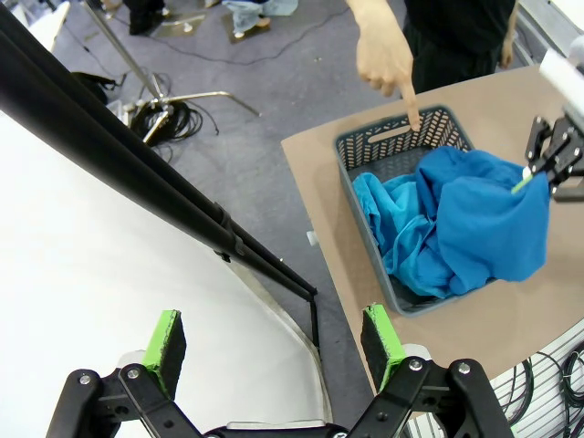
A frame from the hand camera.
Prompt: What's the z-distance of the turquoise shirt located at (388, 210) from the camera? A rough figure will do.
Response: The turquoise shirt located at (388, 210) sits about 50 cm away.

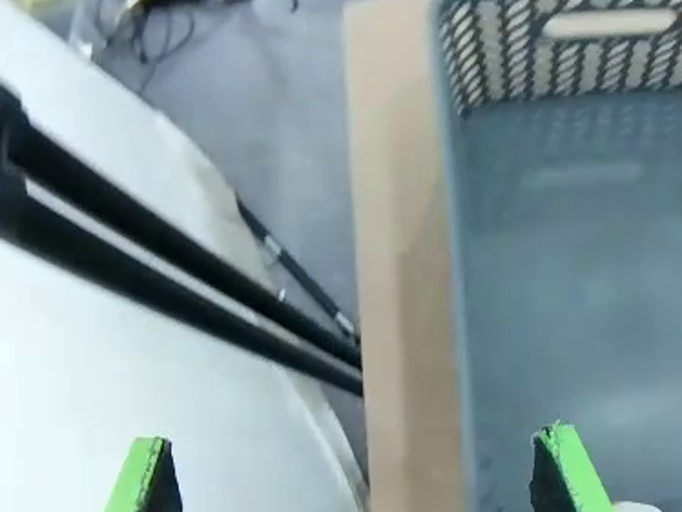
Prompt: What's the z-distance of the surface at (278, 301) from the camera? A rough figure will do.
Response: The surface at (278, 301) sits about 57 cm away.

